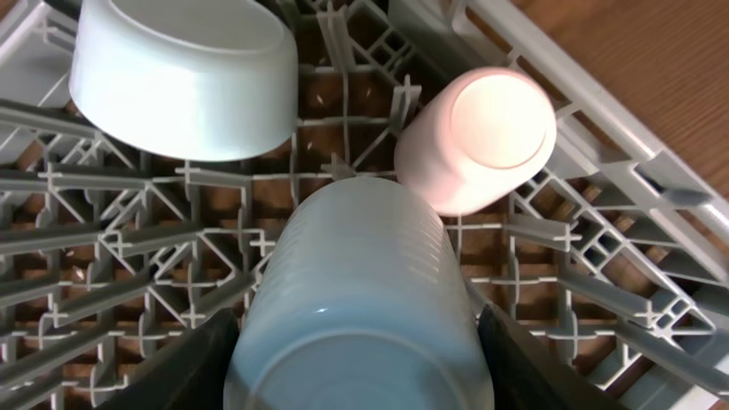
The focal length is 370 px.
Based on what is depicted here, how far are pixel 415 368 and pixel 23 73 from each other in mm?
313

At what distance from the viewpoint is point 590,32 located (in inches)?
10.13

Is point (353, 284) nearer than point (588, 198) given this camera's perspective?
Yes

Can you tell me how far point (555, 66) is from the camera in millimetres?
167

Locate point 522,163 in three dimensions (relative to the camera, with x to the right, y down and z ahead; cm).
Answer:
(7.1, -1.8, 16.2)

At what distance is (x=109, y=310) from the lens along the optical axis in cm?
27.5

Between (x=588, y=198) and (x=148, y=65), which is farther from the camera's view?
(x=588, y=198)

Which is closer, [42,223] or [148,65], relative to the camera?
[148,65]

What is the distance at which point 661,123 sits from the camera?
0.841ft

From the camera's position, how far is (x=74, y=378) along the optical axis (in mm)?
274

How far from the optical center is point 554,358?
0.230 ft

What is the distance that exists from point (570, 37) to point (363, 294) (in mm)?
270

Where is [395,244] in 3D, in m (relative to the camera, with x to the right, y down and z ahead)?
(0.009, 0.010, 0.094)

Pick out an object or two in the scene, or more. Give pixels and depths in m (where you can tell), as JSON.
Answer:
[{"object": "dishwasher rack", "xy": [136, 262]}, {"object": "light-blue cup", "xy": [359, 262], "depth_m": 0.085}, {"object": "light blue bowl", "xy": [182, 74], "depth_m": 0.157}, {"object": "pink cup", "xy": [478, 136], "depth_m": 0.164}]

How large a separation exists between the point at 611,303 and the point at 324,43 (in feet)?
0.78

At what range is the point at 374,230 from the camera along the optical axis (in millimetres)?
98

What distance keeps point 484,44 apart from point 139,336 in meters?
0.29

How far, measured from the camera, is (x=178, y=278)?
0.27 metres
